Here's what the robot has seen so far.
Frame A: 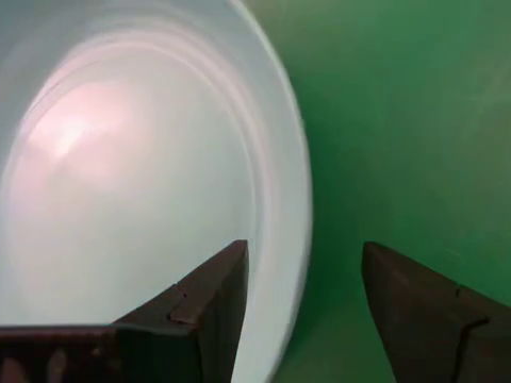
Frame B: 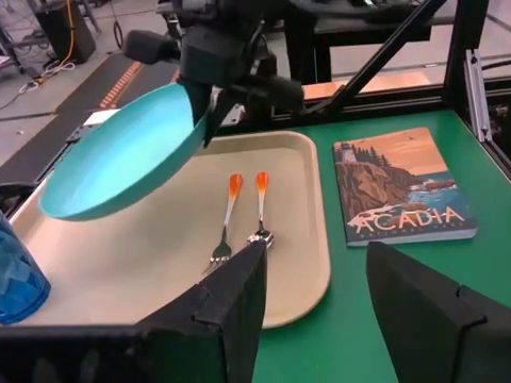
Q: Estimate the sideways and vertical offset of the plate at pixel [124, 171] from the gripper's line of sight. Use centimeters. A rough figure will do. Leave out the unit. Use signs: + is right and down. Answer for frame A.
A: -9, 0
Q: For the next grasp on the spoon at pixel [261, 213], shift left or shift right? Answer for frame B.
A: left
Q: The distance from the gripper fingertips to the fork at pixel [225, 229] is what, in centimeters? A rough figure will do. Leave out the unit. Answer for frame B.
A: 36
